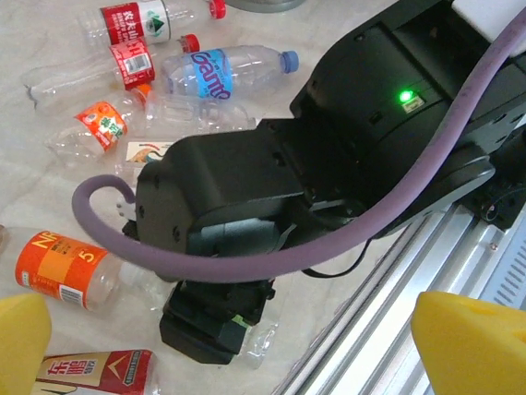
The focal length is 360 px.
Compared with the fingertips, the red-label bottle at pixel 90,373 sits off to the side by 4.4 inches to the left.
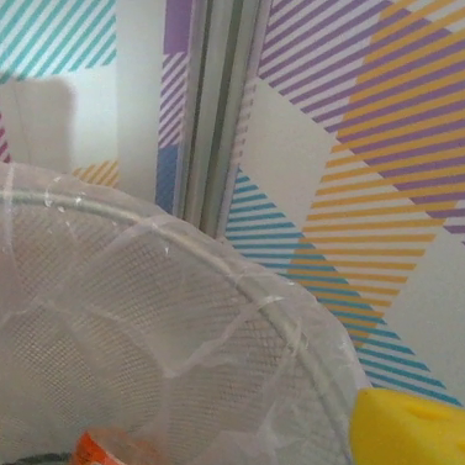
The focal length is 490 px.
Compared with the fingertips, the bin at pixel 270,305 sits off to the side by 1.5 inches to the right.
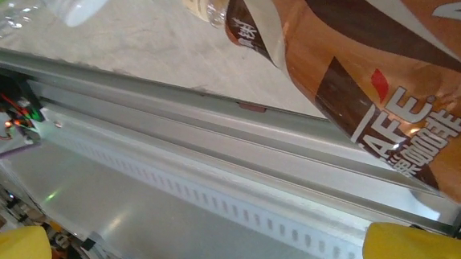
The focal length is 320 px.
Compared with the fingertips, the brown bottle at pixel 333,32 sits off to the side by 1.5 inches to the right.
